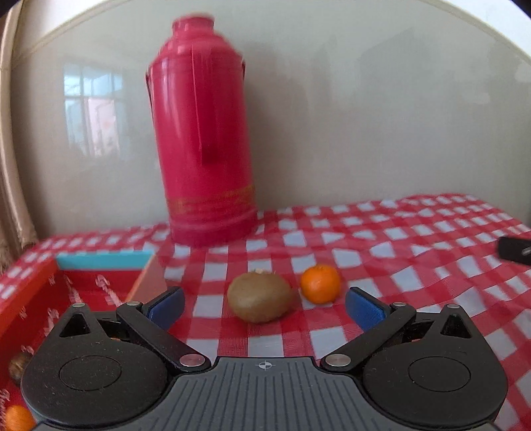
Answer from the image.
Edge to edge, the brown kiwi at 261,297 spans 6.1 cm.
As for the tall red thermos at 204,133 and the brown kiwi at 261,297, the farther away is the tall red thermos.
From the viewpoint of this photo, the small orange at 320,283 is 22.4 cm away.
